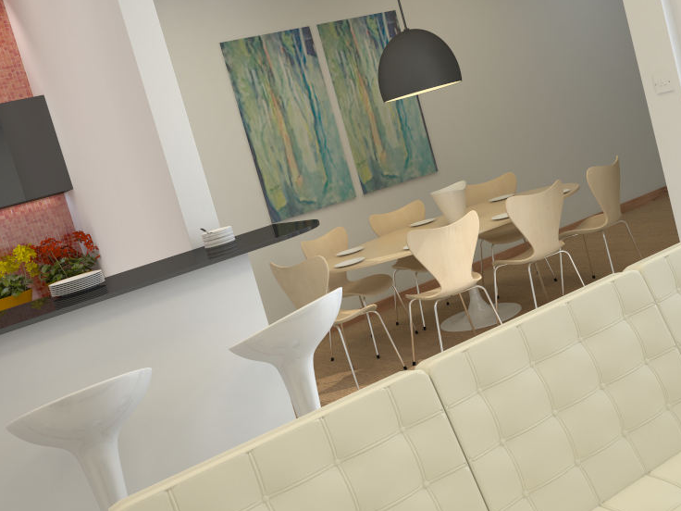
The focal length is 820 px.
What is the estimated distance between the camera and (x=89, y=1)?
13.3 feet

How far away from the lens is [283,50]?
6761mm

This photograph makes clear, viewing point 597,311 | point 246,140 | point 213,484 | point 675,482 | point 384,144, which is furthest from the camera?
point 384,144

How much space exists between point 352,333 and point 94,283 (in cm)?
359

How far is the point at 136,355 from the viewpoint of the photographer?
308 centimetres

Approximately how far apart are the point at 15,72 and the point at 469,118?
398 centimetres

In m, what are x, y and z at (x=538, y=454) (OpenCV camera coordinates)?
(0.49, 0.49, 2.04)

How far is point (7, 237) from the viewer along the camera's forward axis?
5783mm

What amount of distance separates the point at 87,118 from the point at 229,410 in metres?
2.30

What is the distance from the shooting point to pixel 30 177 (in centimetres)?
552

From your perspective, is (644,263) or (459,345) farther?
(644,263)

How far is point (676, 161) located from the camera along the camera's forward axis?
4.69 metres

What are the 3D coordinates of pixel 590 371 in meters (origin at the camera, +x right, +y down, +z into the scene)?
(0.67, 0.31, 2.18)

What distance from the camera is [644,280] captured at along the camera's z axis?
234 centimetres

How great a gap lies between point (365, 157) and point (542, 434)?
17.1 feet

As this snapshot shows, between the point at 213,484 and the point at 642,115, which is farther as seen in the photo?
the point at 642,115

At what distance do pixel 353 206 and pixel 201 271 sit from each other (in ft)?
13.0

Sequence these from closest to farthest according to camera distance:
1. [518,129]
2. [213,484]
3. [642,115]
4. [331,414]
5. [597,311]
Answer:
[213,484]
[331,414]
[597,311]
[518,129]
[642,115]

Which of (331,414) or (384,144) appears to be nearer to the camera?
(331,414)

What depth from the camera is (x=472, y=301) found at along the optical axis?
602 centimetres

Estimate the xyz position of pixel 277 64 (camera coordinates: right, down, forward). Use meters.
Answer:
(-0.52, -1.58, 6.74)

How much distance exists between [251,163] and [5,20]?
2.05m

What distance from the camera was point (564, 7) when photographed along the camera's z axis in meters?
8.29
